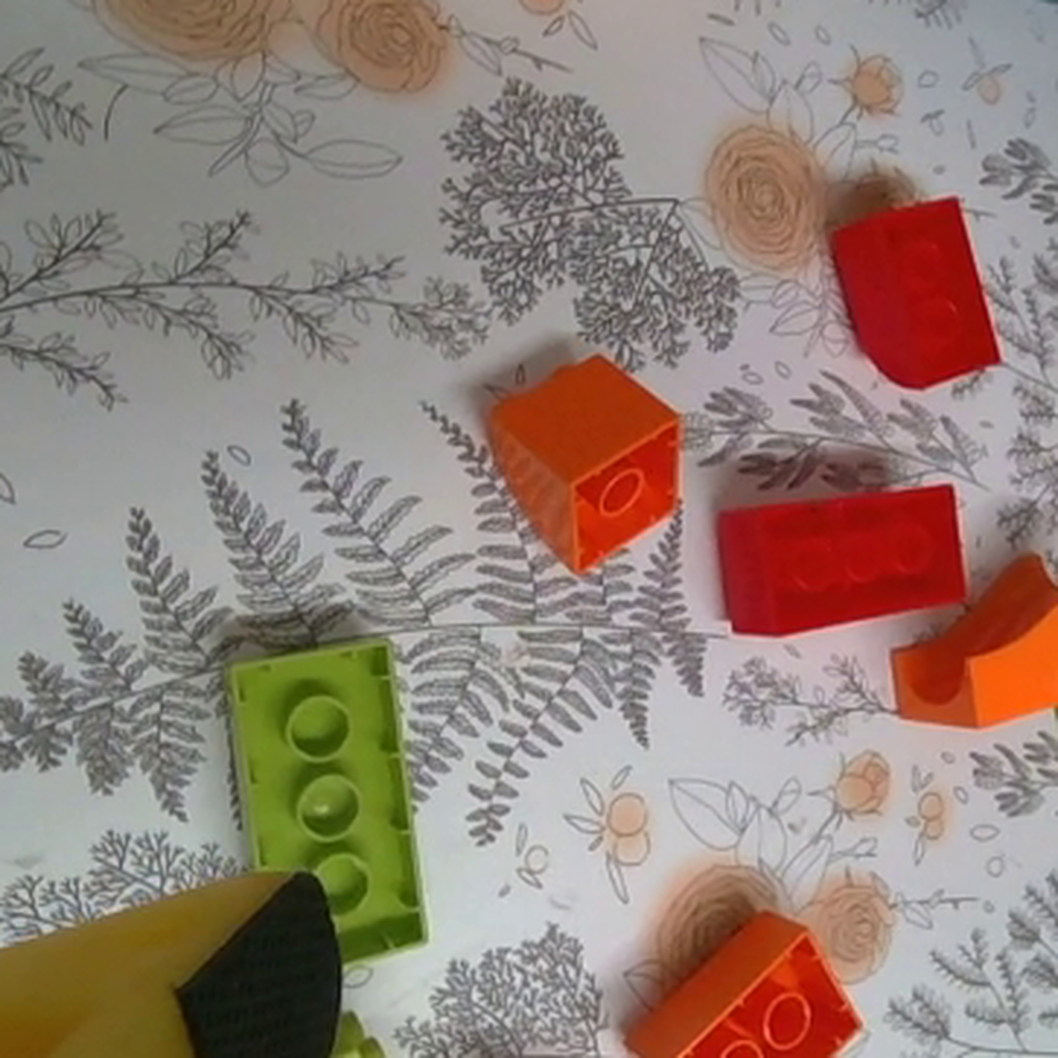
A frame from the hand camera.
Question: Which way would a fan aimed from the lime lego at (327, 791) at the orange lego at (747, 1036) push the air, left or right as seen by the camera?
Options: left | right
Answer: right

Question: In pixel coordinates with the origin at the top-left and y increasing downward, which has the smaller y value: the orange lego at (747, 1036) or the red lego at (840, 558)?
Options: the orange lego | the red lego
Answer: the red lego

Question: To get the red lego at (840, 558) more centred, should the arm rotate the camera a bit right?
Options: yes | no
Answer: yes

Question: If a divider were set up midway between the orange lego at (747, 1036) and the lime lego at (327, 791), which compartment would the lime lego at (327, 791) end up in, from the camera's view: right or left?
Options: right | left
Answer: left

